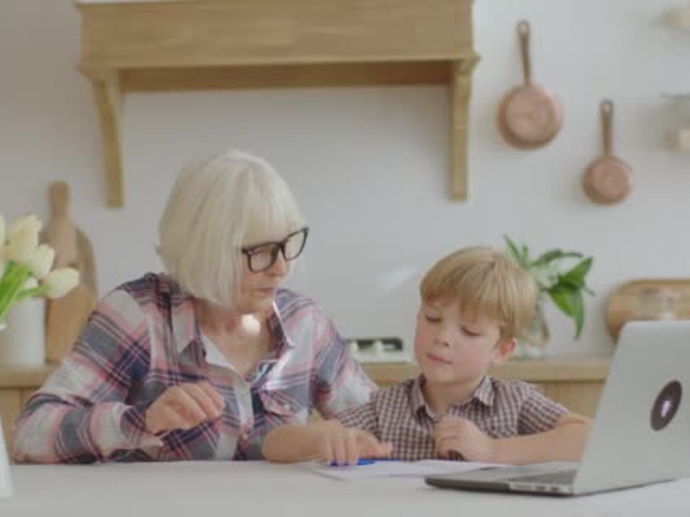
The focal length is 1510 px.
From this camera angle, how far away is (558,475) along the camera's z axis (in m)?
1.76

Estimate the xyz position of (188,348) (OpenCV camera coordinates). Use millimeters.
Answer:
(-245, 140, 2356)

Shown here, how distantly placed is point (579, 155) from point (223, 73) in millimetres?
945

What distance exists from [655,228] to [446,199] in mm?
548

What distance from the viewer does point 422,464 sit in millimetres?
1999

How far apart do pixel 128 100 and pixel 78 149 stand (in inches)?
7.3

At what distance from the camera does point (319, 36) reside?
3.59m

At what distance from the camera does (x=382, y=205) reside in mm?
3943

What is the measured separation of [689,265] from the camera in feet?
12.9

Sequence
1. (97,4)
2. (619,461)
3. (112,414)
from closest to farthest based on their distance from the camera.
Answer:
(619,461) < (112,414) < (97,4)

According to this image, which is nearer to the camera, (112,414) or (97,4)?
(112,414)

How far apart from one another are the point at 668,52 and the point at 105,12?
1446 mm

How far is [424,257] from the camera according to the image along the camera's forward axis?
12.9 ft

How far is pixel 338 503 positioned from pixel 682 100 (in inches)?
95.3

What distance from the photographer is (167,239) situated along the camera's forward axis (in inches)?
91.2

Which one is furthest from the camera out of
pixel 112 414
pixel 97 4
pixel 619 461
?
pixel 97 4

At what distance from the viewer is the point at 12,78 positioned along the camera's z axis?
3.98 metres

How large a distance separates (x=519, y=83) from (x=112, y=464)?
2.14 m

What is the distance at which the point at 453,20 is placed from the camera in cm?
356

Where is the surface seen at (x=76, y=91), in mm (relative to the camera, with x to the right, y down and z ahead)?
(-706, -440, 3971)

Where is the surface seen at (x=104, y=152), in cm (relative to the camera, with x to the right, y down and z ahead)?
(-62, -27, 391)

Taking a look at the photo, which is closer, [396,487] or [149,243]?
[396,487]

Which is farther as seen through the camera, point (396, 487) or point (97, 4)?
point (97, 4)
